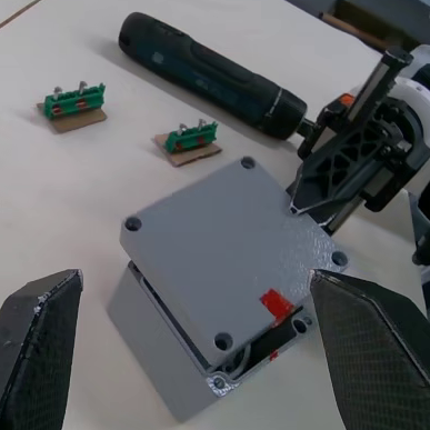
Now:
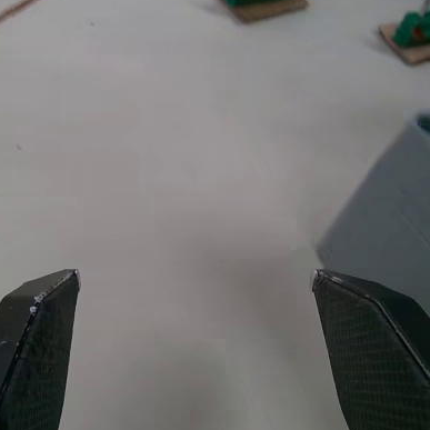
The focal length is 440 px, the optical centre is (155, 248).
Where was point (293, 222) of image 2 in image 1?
[91, 295]
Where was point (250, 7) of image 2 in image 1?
[63, 120]
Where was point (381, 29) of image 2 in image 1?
[156, 139]
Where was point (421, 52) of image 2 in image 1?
[182, 157]
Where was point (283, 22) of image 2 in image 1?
[88, 132]
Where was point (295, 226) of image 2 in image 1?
[91, 298]
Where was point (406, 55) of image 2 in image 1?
[172, 159]
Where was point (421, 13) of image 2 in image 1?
[179, 133]
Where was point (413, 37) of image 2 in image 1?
[176, 148]
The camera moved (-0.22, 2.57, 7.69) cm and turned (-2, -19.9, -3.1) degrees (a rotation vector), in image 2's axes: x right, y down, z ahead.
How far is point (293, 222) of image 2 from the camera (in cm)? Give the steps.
In image 1: (91, 295)
Lens distortion: small
Without the rotation = (91, 295) rotated by (2, 19.9, 3.1) degrees = (243, 280)
Parallax in y = 280 - 222 = 58 px
Pixels from centre = 280 - 248 = 32 px
Depth = (focal length × move down - pixels from centre × move ahead) / parallax = (440 × 2.57 - 32 × 7.69) / 58 = (1130.8 - 246.08) / 58 = 884.72 / 58 = 15.3 cm
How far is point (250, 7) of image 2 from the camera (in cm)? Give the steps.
In image 1: (63, 120)
Lens distortion: small
Without the rotation = (63, 120) rotated by (2, 19.9, 3.1) degrees = (225, 104)
Parallax in y = 104 - 7 = 97 px
Pixels from centre = 104 - 248 = -144 px
Depth = (focal length × move down - pixels from centre × move ahead) / parallax = (440 × 2.57 - (-144) × 7.69) / 97 = (1130.8 - (-1107.36)) / 97 = 2238.16 / 97 = 23.1 cm
